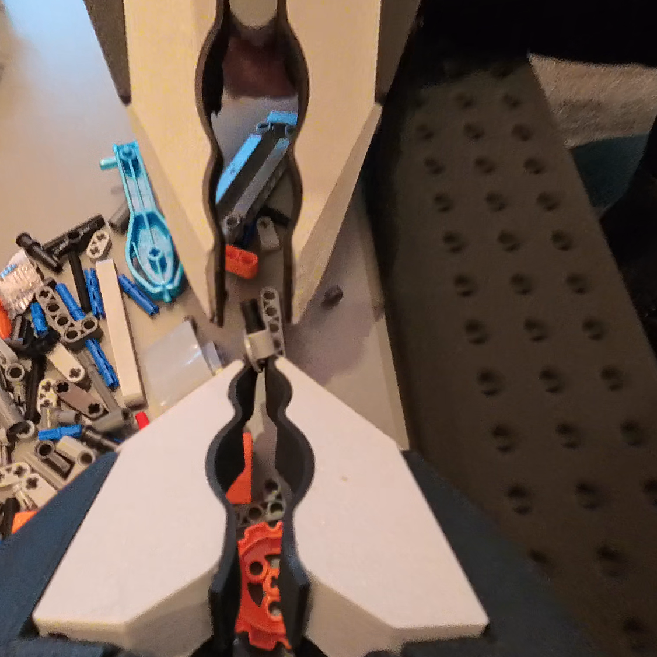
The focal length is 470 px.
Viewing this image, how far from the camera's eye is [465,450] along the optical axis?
0.559 ft

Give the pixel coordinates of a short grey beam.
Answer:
[271, 306]

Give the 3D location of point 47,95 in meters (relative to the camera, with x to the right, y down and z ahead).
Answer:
(-0.154, -0.123, 0.262)

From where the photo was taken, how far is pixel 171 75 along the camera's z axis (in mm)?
136

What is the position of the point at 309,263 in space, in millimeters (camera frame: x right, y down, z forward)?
(-7, -18, 149)

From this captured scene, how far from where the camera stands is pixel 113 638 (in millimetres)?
53

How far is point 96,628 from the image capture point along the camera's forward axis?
0.175ft

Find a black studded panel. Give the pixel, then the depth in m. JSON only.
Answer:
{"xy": [551, 395], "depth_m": 0.186}

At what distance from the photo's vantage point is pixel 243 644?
13.8 centimetres

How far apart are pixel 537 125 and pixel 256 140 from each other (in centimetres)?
13.4

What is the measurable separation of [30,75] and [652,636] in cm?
37.4

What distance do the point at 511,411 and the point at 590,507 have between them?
40 mm

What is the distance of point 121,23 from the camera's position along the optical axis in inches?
5.24

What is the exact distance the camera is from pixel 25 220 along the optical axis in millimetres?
218

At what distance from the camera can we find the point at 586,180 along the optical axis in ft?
1.346

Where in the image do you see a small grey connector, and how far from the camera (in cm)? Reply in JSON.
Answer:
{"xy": [265, 342], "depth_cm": 12.9}
